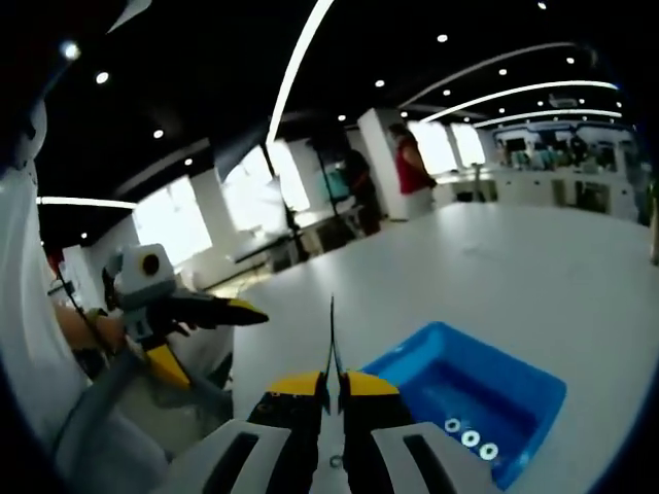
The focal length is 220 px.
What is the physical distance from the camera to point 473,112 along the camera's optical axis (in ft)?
11.793

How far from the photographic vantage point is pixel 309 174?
4115mm

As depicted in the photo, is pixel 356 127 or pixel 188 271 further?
pixel 356 127

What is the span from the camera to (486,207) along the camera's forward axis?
0.799 meters

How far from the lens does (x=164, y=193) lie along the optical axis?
3.200 m

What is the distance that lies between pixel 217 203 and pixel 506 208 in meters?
4.309

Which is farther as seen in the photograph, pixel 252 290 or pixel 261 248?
pixel 261 248

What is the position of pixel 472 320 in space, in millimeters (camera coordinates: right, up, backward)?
(200, -81, -260)

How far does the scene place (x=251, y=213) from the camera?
392.1 cm

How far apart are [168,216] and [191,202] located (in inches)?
22.17

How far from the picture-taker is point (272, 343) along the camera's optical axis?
37.2 centimetres

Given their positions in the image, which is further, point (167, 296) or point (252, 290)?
point (252, 290)

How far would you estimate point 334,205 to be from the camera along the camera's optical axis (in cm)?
189.7

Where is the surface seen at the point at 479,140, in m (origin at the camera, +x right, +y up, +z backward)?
(4.172, 3.511, -4.436)

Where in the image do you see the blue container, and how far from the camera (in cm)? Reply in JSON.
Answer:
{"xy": [485, 387], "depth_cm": 15.0}

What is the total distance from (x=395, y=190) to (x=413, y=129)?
1866 millimetres

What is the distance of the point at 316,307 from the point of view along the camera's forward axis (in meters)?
0.457

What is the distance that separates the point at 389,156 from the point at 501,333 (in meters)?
3.799

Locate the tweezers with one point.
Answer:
(334, 334)
